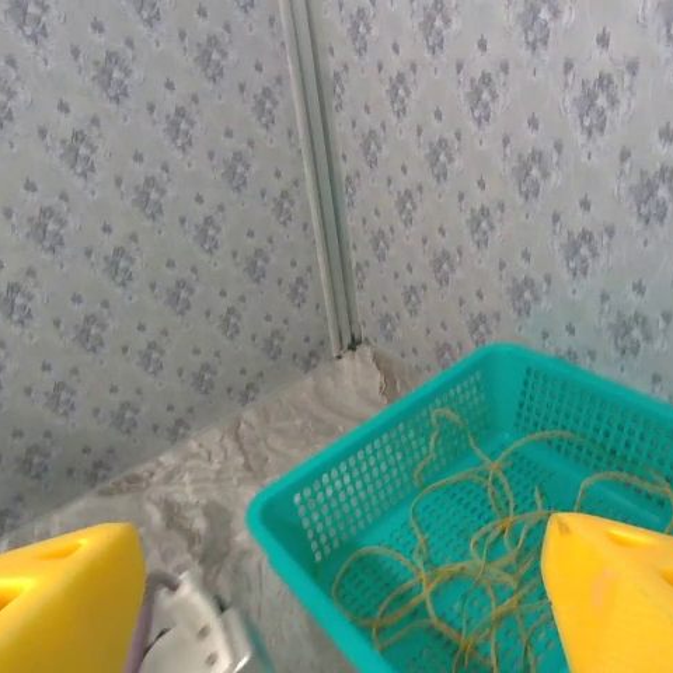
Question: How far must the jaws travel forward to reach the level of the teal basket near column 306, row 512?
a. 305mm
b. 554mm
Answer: a

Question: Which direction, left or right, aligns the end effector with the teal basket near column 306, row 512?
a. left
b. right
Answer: a

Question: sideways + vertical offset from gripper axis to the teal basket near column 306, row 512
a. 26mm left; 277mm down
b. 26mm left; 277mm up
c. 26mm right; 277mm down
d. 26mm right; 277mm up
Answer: a

